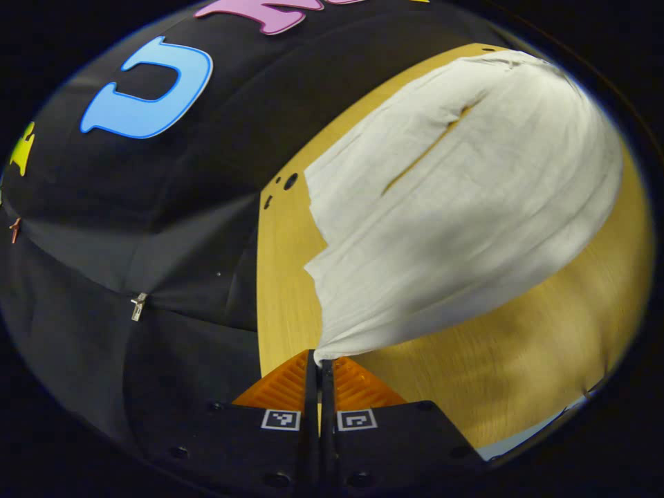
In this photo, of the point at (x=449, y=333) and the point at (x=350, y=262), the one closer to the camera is the point at (x=449, y=333).
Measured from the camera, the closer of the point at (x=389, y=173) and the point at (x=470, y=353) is the point at (x=470, y=353).
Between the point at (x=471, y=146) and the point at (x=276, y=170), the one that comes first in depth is the point at (x=471, y=146).
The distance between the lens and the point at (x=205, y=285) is 64.9 centimetres.
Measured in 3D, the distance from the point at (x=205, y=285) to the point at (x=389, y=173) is 67.2 centimetres.
